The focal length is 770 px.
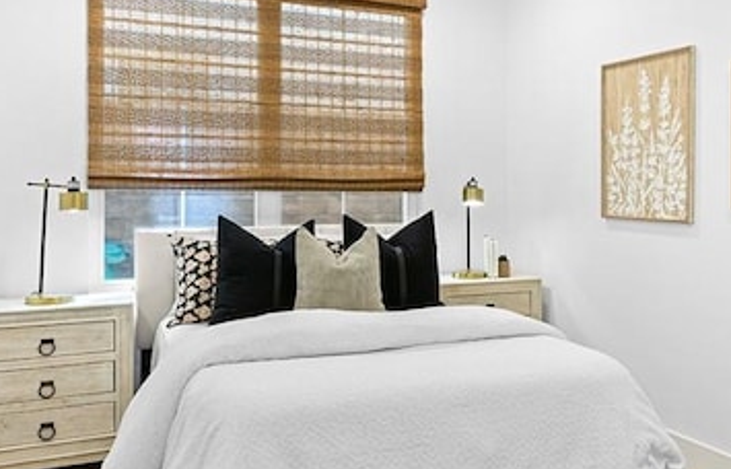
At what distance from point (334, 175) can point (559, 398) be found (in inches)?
93.9

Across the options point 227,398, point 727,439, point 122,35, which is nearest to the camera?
point 227,398

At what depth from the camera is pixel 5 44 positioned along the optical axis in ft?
12.6

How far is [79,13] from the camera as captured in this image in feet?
13.0

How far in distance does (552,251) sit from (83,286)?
253cm

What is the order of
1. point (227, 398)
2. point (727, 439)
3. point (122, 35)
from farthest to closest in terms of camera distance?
point (122, 35) → point (727, 439) → point (227, 398)

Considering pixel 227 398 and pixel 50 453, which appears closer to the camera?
pixel 227 398

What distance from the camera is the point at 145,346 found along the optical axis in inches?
152

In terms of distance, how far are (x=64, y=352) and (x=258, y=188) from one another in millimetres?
1301

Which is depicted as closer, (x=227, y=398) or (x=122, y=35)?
(x=227, y=398)

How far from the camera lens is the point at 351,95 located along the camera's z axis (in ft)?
14.7

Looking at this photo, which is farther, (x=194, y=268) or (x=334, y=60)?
(x=334, y=60)

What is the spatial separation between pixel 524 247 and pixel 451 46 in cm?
132

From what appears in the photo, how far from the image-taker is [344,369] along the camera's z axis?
7.76ft

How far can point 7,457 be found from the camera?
11.2 ft

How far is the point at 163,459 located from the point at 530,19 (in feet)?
11.1

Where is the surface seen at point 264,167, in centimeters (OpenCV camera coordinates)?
(-54, -37, 426)

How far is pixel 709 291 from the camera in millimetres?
3306

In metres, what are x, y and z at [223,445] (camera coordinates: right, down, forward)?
(-0.36, 0.54, 2.02)

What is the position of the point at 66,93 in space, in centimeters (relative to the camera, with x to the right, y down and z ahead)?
(-148, -71, 395)

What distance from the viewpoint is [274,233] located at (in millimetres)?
4025

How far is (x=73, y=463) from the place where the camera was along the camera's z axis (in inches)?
140

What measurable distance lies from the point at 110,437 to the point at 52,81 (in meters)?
1.75
